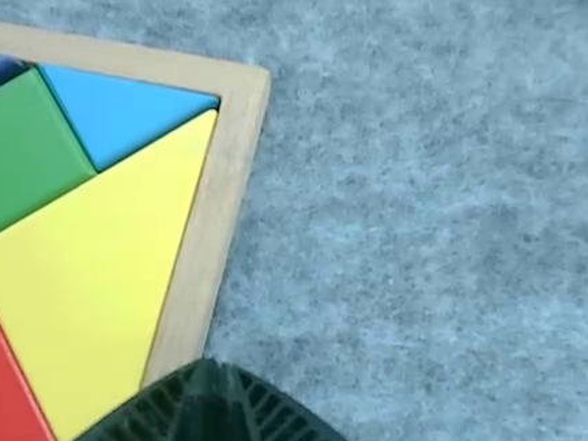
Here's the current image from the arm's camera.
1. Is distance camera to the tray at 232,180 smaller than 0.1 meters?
No
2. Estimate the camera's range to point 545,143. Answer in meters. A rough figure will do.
~0.15 meters
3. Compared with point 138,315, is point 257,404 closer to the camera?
Yes
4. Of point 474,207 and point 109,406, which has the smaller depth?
Point 109,406
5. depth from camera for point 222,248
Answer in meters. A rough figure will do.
~0.14 meters
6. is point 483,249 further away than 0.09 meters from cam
Yes
